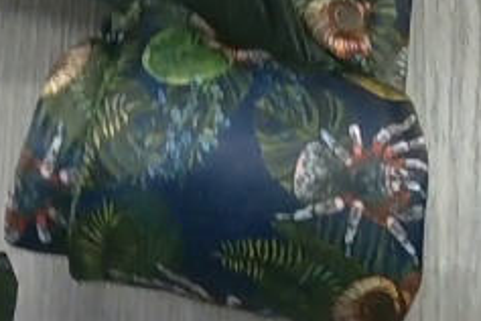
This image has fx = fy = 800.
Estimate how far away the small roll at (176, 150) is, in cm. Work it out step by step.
Real size ≈ 7.7 cm
Opposite edges: (30, 122), (425, 199)
Size in pixels = √((425 - 30)² + (199 - 122)²) = 402 px
Distance from the camera = focal length × real size / size in pixels = 800 × 7.7 / 402 = 15.3 cm
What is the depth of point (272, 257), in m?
0.15
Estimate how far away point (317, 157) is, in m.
0.15
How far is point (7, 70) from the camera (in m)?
0.21
